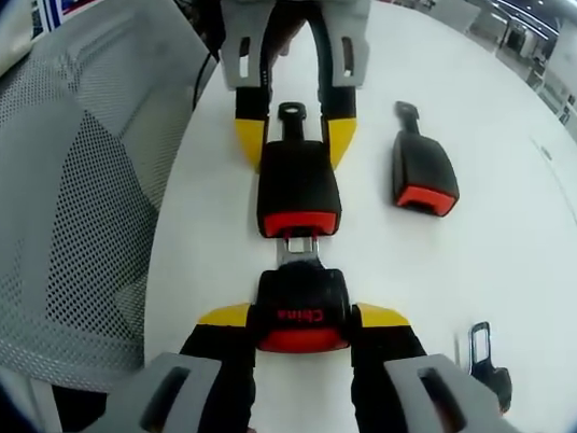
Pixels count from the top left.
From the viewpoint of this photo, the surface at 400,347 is 2.7 in away.
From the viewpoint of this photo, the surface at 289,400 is 4.1 in away.
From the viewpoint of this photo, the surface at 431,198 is 5.9 in away.
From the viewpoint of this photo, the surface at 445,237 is 6.3 in away.
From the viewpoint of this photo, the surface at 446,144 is 8.6 in away.
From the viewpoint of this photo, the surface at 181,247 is 6.1 in away.
